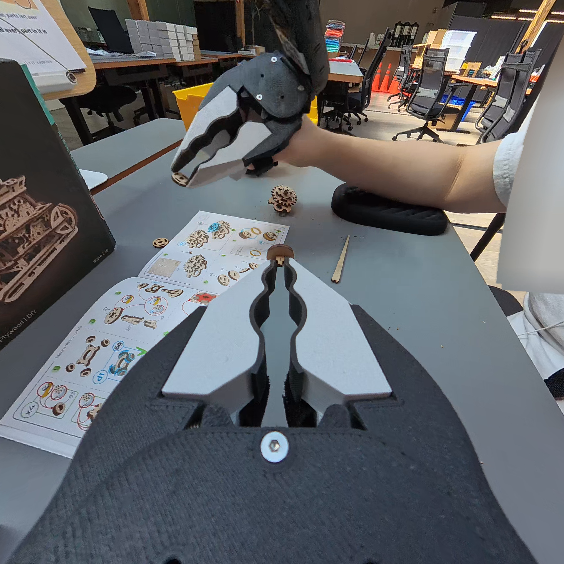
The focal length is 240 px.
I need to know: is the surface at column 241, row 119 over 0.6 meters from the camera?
No.

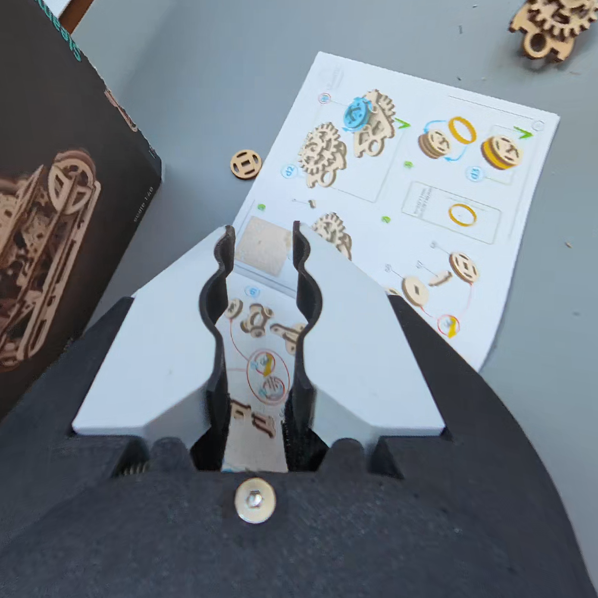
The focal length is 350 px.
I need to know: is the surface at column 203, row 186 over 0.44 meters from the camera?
No.

